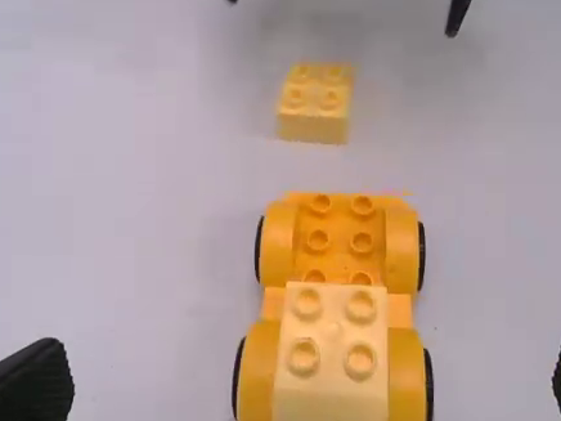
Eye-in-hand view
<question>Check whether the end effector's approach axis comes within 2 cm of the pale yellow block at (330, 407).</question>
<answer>no</answer>
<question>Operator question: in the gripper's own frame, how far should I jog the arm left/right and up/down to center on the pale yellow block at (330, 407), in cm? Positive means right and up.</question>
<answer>[0.5, -4.4]</answer>
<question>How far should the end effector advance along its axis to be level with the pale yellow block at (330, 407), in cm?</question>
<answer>2.6</answer>
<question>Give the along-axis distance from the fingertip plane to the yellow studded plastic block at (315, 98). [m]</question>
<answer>0.163</answer>
